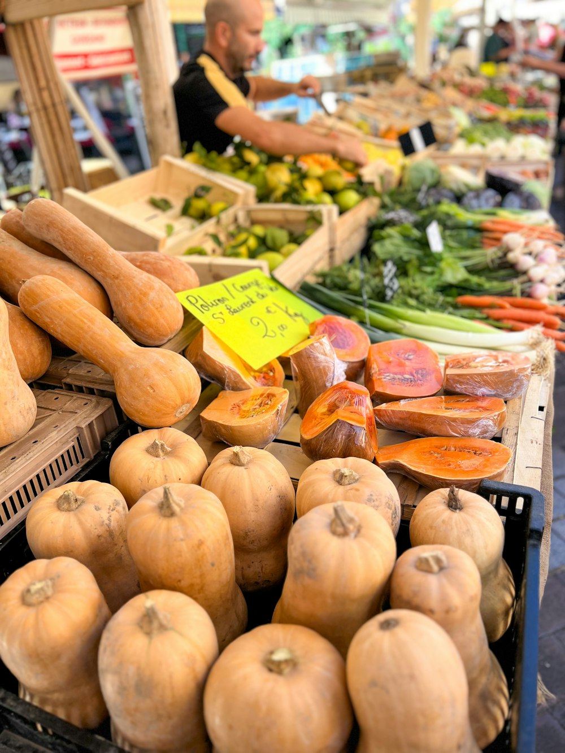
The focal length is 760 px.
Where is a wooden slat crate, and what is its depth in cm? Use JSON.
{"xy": [137, 210], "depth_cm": 169.6}
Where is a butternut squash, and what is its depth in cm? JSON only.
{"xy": [114, 353], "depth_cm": 92.9}
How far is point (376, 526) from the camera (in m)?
0.72
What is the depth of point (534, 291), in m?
1.58
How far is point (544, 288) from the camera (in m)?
1.57
